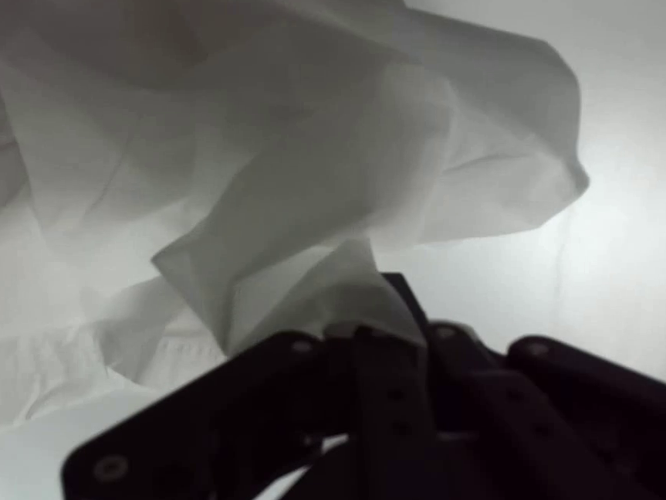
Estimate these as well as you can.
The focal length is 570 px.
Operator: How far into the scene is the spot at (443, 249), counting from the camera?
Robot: 0.246 meters
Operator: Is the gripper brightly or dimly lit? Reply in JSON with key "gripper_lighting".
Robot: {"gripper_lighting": "dim"}
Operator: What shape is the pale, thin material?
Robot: It is an irregular, crumpled shape with folds and pointed corners.
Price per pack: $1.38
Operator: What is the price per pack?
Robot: The price per pack is $1.38.
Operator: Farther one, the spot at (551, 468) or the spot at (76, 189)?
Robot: the spot at (76, 189)
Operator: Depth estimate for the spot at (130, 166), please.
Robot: 0.200 meters
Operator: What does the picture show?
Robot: A dark robotic gripper is at crumpled, thin, pale sheet material above a white surface.
